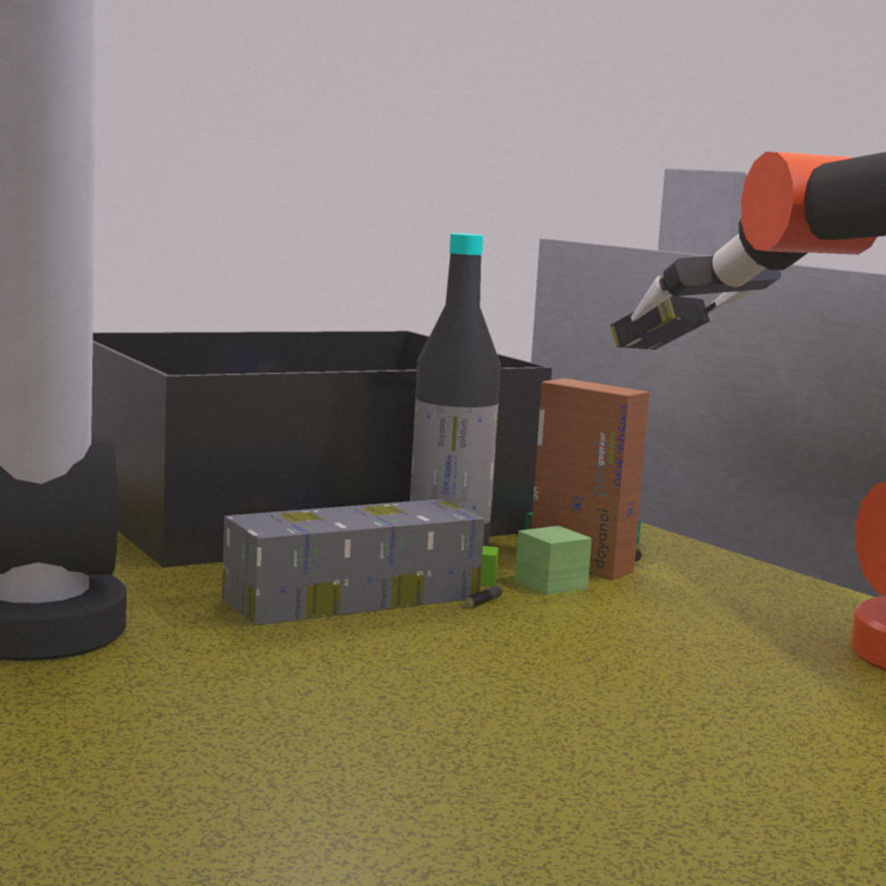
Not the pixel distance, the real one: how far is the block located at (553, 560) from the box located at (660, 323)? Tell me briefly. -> Somewhere around 0.39 metres.
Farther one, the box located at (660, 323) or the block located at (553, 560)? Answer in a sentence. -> The box is the farther one.
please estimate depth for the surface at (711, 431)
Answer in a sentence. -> Its depth is about 1.71 metres.
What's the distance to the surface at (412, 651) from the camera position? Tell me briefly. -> 1.02 metres or so.
